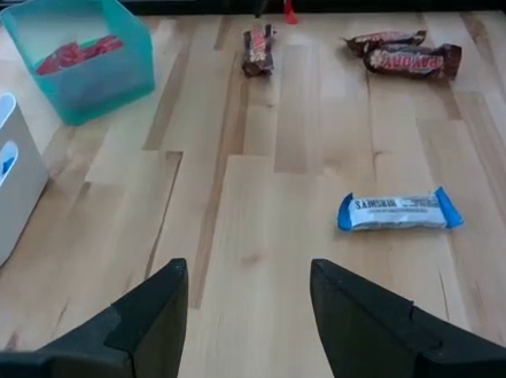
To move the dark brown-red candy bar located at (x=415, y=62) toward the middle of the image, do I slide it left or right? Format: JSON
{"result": "left"}
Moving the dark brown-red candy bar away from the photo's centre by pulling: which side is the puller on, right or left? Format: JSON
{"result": "right"}
